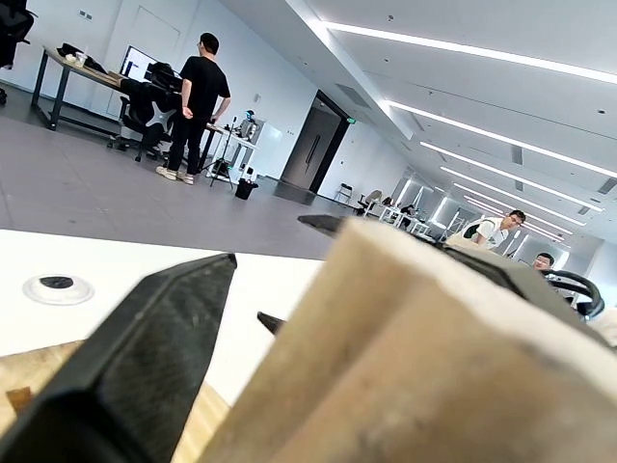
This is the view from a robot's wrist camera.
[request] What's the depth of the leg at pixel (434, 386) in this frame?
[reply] About 0.050m from the camera.
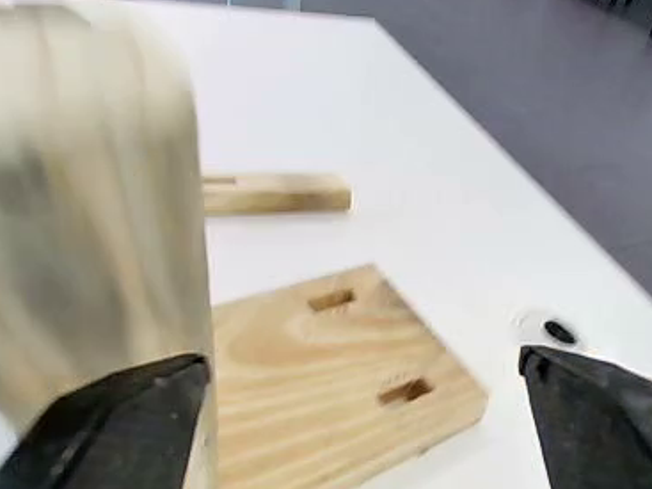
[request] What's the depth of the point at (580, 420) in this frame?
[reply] About 0.073m from the camera.
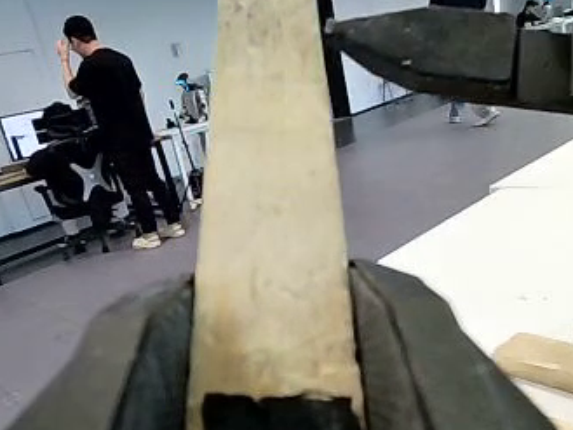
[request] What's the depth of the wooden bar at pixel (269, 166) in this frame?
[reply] About 0.100m from the camera.
